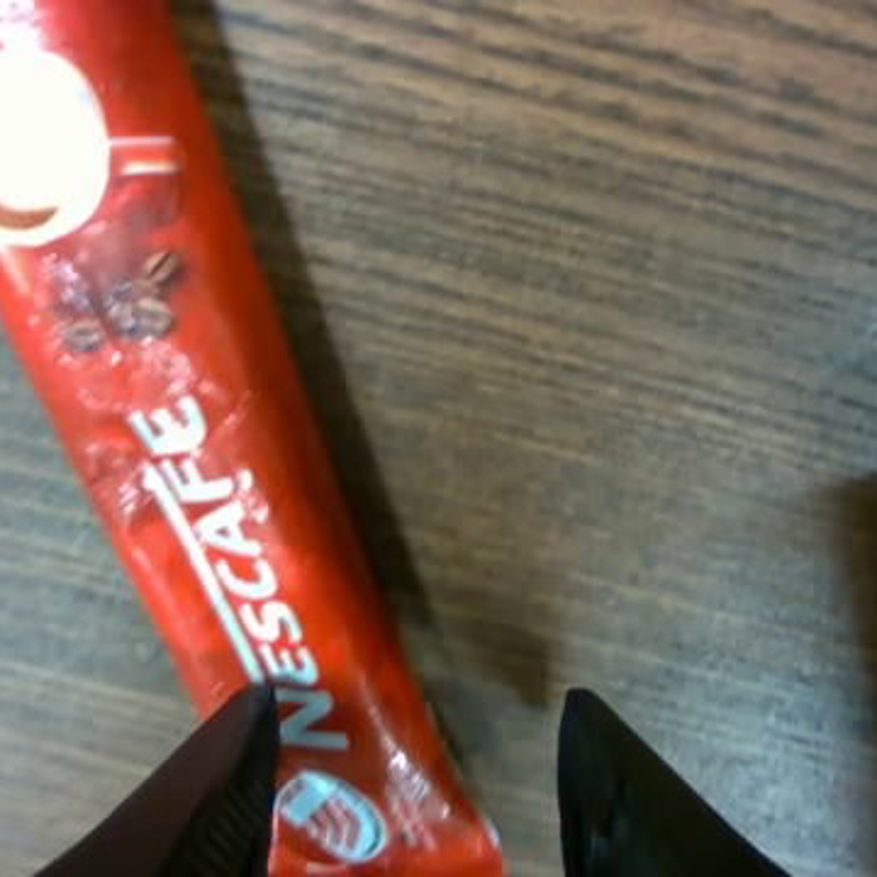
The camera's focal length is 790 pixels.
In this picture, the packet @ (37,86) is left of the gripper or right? Left.
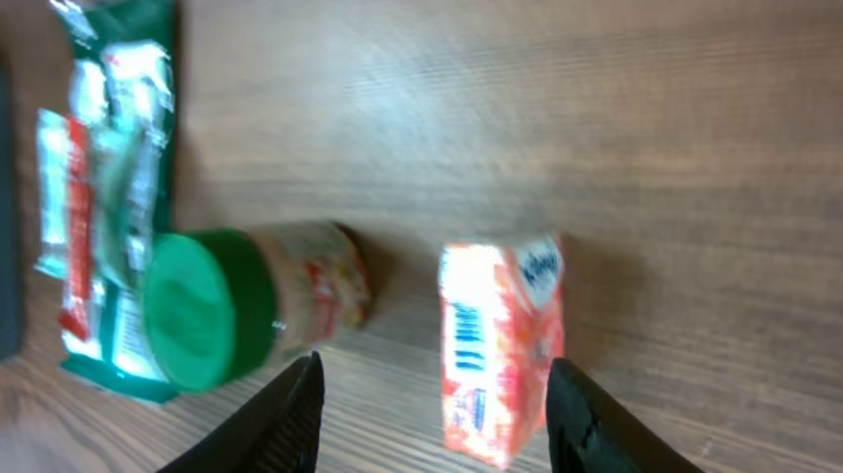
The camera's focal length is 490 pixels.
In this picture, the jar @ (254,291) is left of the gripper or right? Left.
